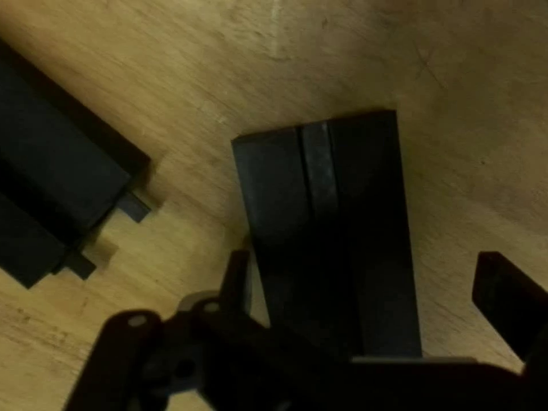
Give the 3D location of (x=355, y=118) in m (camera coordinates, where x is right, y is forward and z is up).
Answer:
(0.032, 0.163, 0.034)

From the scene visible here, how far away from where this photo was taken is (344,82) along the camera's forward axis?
0.547 ft

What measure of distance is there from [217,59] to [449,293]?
14.4cm

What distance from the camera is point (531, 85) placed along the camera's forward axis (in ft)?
0.54

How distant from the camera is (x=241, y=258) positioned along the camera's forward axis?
5.75 inches

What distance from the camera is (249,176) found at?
6.52 inches

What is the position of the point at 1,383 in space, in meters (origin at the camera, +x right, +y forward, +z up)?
(-0.136, 0.214, -0.090)

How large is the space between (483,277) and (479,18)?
98 mm

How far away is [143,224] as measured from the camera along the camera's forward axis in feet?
0.61

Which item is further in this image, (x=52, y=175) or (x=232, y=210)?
(x=232, y=210)

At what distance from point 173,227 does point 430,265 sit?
0.381 feet

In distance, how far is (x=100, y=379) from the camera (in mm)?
87

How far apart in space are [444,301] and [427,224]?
0.04m

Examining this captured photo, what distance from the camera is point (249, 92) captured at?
16.9cm

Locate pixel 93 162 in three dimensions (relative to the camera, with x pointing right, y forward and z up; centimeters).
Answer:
(-6.6, 15.6, 1.6)

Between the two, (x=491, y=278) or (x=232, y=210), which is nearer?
(x=491, y=278)

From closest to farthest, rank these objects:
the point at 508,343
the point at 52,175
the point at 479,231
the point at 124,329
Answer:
the point at 124,329, the point at 508,343, the point at 52,175, the point at 479,231

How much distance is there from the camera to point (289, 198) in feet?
0.55

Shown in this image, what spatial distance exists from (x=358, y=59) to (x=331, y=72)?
0.01 meters

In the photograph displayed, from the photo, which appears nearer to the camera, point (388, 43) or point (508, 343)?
point (508, 343)

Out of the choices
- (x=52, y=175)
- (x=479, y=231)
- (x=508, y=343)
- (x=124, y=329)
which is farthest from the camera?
(x=479, y=231)

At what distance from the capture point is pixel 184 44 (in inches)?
6.51

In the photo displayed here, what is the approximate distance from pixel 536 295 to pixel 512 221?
6.4 cm
